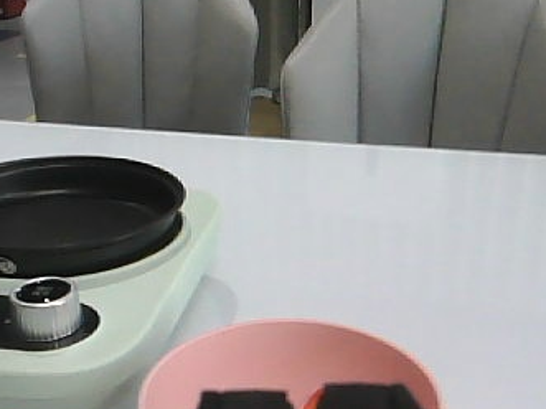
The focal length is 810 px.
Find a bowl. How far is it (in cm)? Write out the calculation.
Pixel: (296, 357)
Edges: (139, 404), (416, 360)
Apparent size = √((416 − 139)² + (404 − 360)²) = 280 px
Real size ≈ 13.4 cm
Depth = focal length × real size ÷ apparent size = 810 × 13.4 ÷ 280 = 38.8 cm
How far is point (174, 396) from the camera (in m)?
0.37
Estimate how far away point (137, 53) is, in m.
1.80
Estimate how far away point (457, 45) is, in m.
1.31
